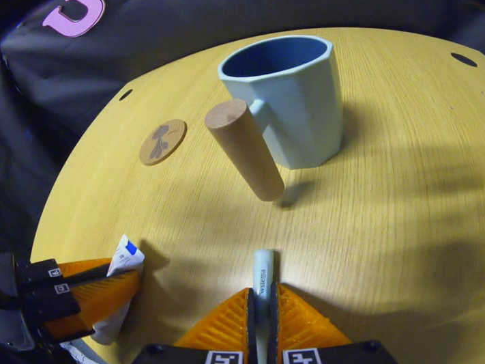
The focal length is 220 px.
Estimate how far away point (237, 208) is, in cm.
18.3
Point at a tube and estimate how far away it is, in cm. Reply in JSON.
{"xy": [125, 257], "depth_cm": 17.3}
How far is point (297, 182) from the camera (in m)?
0.18
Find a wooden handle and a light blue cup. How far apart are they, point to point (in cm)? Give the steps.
Wooden handle: at (244, 149), depth ≈ 10.2 cm
Light blue cup: at (288, 96), depth ≈ 10.7 cm
Gap across the image ≈ 4.3 cm
Depth gap = 10.7 − 10.2 = 0.5 cm
Distance = √(gap across the image² + depth gap²) = √(4.3² + 0.5²) = 4.3 cm
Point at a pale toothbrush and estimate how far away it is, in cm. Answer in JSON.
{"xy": [262, 276], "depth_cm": 13.9}
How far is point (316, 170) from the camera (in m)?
0.17
